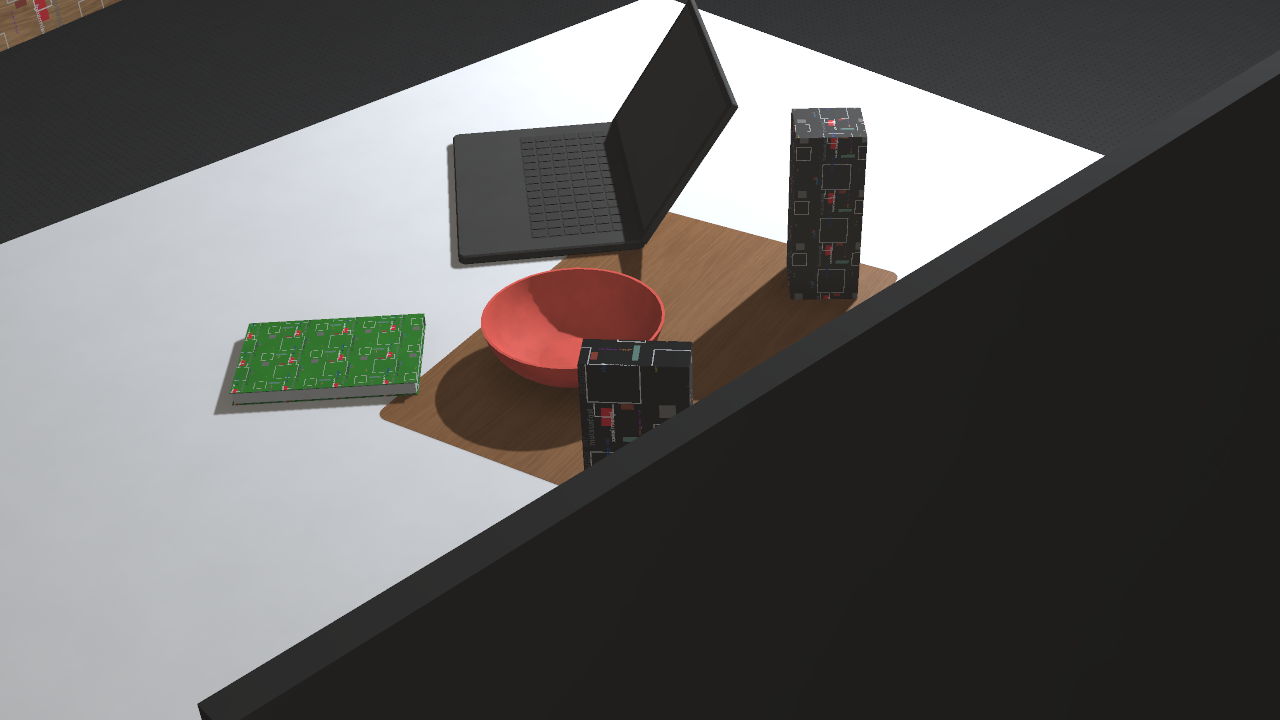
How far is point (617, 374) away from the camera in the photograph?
1239mm

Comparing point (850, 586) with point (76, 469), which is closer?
point (850, 586)

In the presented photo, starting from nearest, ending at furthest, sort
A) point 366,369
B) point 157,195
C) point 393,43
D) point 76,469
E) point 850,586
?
point 850,586
point 76,469
point 366,369
point 157,195
point 393,43

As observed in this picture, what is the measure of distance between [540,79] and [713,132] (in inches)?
21.42

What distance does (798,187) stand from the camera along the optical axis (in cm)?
155.2

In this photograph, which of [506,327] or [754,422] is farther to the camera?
[506,327]

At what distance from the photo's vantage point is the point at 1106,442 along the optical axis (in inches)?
44.45

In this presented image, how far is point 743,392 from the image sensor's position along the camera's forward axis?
0.78 meters

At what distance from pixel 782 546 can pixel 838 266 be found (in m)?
0.80

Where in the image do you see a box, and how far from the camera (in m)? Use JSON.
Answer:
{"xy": [825, 202], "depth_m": 1.562}

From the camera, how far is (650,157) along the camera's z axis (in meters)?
1.80

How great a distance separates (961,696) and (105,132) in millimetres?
3104

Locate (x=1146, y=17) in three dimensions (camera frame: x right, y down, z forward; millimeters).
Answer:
(1389, -939, 4082)

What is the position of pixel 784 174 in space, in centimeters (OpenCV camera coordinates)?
(18.2, -23.3, 187.2)

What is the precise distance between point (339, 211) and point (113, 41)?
267.5 cm

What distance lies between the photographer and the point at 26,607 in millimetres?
1272

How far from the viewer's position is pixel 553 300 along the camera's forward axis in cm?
159.3

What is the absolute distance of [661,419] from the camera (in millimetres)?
1262

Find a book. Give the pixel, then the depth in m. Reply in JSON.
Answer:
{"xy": [330, 359], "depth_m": 1.537}
